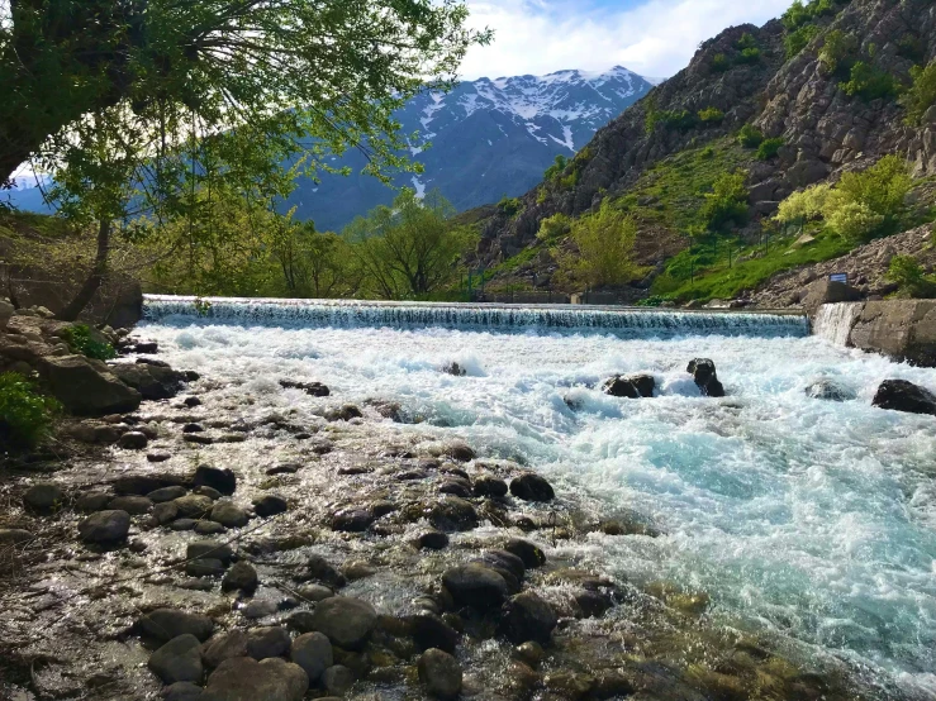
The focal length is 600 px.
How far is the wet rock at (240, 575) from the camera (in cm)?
554.3
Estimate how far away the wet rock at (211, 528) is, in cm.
670.3
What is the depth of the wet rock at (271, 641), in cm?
450.4
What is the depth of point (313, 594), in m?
5.512
